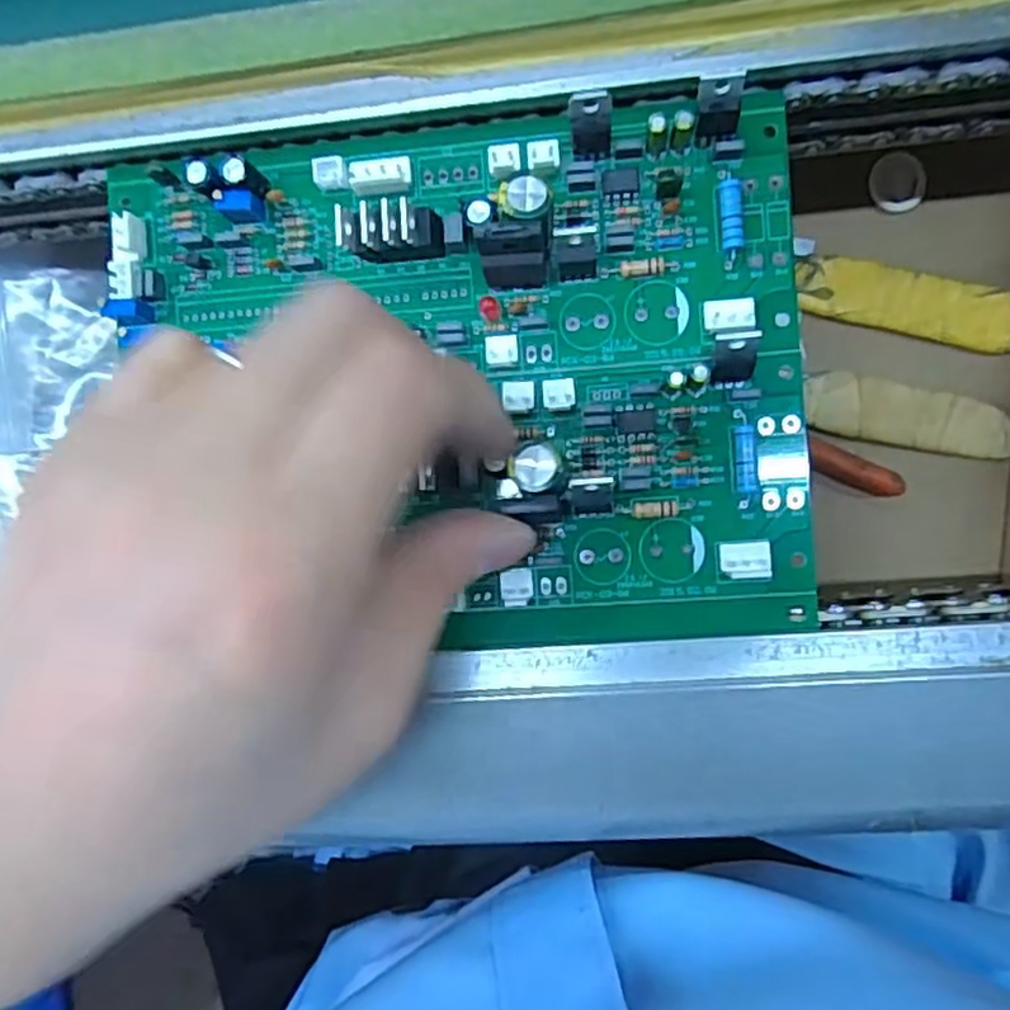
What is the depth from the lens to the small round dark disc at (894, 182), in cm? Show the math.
Opposite edges: (897, 151), (897, 215)
True size across the view ≈ 2.3 cm
Apparent size = 215 − 151 = 64 px
Focal length ≈ 800 px
Distance from the camera = focal length × true size ÷ apparent size = 800 × 2.3 ÷ 64 = 28.7 cm
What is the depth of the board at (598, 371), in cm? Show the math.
Opposite edges: (104, 313), (798, 313)
True size across the view ≈ 17.4 cm
Apparent size = 798 − 104 = 694 px
Distance from the camera = focal length × true size ÷ apparent size = 800 × 17.4 ÷ 694 = 20.1 cm
